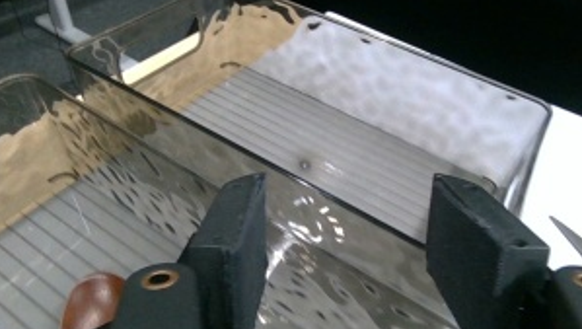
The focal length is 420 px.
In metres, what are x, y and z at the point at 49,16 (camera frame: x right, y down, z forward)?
(-0.939, -0.576, 1.713)

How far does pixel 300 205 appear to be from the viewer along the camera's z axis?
200 millimetres

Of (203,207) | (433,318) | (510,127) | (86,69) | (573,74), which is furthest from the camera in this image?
(573,74)

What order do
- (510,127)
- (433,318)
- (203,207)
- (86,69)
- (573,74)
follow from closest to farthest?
1. (433,318)
2. (203,207)
3. (86,69)
4. (510,127)
5. (573,74)

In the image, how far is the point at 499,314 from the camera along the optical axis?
0.237 feet

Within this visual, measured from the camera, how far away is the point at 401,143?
0.33 metres

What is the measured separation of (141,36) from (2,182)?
0.413 ft

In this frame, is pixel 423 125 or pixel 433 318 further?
pixel 423 125

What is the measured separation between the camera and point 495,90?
274 millimetres

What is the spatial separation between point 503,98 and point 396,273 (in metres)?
0.16

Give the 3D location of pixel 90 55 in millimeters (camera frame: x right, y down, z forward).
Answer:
(-124, -68, 271)

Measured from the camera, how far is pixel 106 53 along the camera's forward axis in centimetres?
28.0

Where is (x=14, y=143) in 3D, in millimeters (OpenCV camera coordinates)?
(-154, -12, 244)

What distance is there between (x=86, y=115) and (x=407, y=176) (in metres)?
0.21

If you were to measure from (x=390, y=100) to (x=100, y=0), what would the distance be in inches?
73.94

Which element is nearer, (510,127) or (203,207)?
(203,207)

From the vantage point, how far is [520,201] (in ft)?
0.69

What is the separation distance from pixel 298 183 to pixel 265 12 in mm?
191

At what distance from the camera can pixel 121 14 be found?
5.851ft

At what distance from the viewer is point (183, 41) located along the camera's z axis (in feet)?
1.09

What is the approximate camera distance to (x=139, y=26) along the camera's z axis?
29.2 cm

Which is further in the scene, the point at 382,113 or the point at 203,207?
the point at 382,113

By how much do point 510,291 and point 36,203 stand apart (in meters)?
0.27
